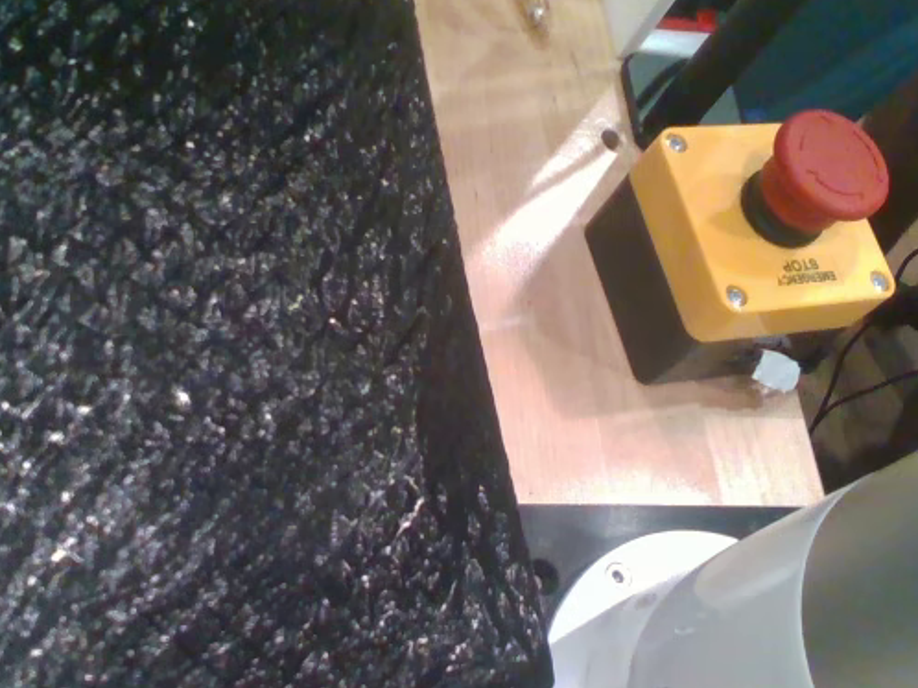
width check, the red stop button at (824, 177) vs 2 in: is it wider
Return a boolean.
false

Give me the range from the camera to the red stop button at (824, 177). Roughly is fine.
around 34 cm

